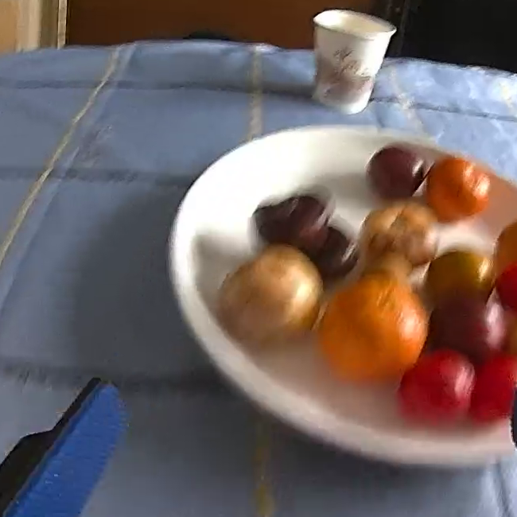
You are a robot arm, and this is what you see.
With only the camera's flash as light, would the dark fruit at (395, 172) receive more flash light than the small red tomato at (435, 391)?
=> No.
With two side-by-side cameras at this spot, which would have the smaller pixel offset between views: the dark fruit at (395, 172) or the small red tomato at (435, 391)?
=> The dark fruit.
If a gripper can open just wide enough to grasp the paper cup, can it open wide enough to grasp the small red tomato at (435, 391)?
=> Yes.
Would the small red tomato at (435, 391) overhang the gripper less than the paper cup does?
=> Yes.
Which direction should the paper cup be nudged, left or right, to bring it sideways toward the small red tomato at (435, 391) in the picture?
=> Right.
